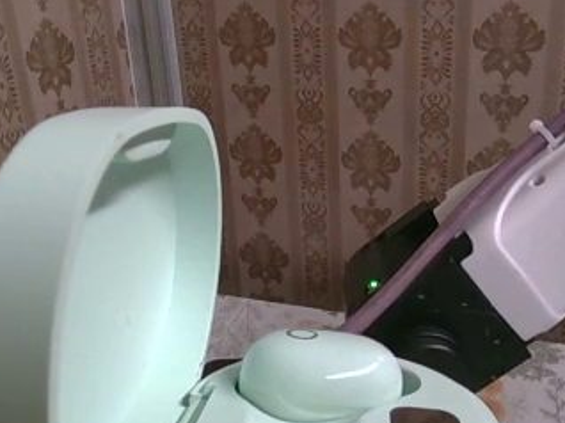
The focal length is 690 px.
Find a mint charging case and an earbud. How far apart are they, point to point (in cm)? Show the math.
Mint charging case: pixel (86, 329), depth ≈ 7.3 cm
Earbud: pixel (306, 375), depth ≈ 8.2 cm
Offset across the image ≈ 2.4 cm
Depth offset = 8.2 - 7.3 = 0.9 cm
Distance = √(offset across the image² + depth offset²) = √(2.4² + 0.9²) = 2.6 cm
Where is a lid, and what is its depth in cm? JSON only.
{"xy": [89, 276], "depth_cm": 7.3}
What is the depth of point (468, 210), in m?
0.273
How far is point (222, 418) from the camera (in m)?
0.079
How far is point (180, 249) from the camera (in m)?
0.097
